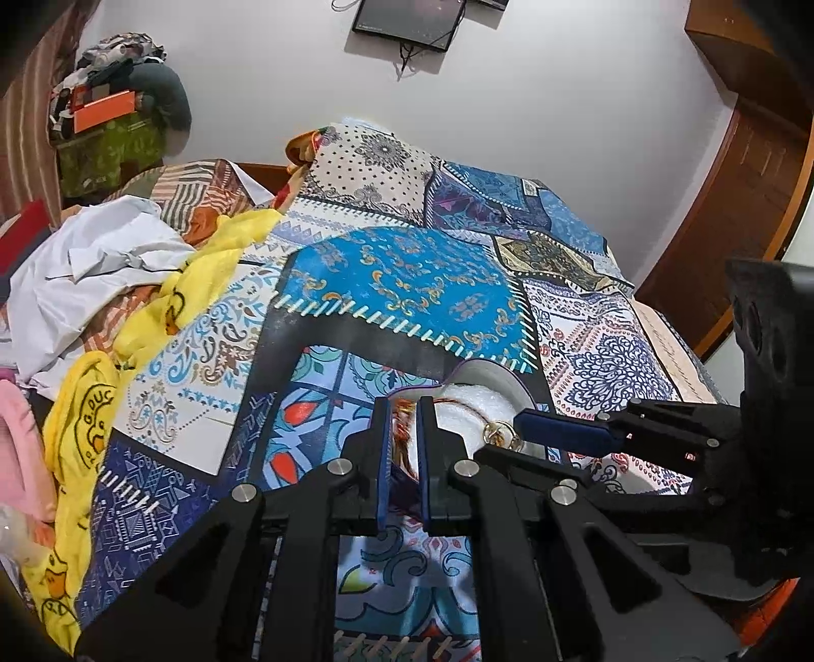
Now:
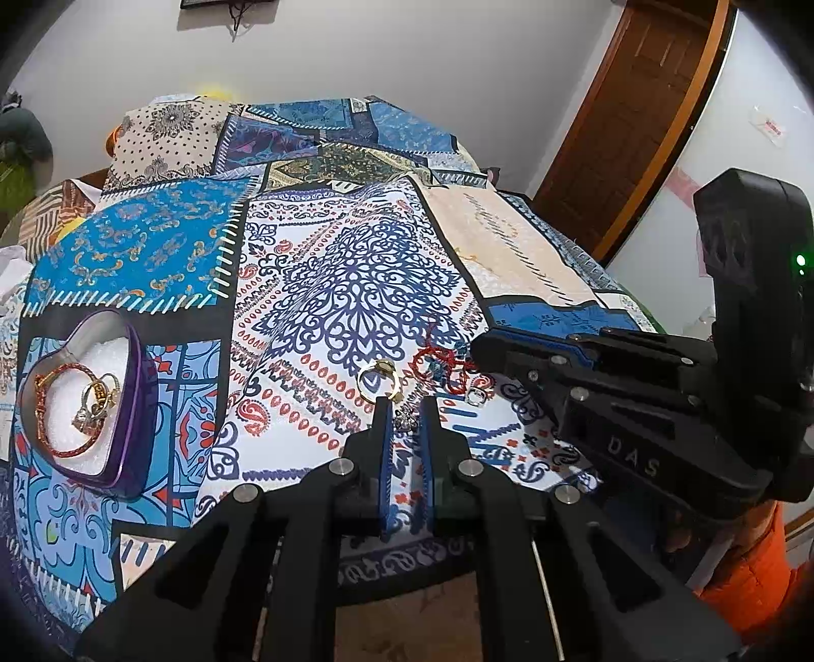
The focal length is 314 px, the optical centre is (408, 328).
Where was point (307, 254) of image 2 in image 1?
[582, 348]
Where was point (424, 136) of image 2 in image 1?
[584, 235]
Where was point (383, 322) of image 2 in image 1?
hidden
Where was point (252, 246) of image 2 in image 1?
[541, 328]
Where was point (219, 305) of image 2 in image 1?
[534, 374]
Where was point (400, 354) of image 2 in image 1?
hidden
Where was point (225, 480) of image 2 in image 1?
hidden
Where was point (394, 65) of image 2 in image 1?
[539, 144]
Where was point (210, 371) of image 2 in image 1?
hidden
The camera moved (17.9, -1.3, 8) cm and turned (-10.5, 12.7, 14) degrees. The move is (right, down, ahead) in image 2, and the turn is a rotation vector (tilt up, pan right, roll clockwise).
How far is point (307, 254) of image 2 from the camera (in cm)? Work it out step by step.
In image 1: (582, 348)
Lens distortion: too large to triangulate
Depth by eye ≈ 22.4 cm
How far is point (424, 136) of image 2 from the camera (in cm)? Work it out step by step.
In image 1: (584, 235)
Lens distortion: too large to triangulate
Depth by eye ≈ 63.7 cm
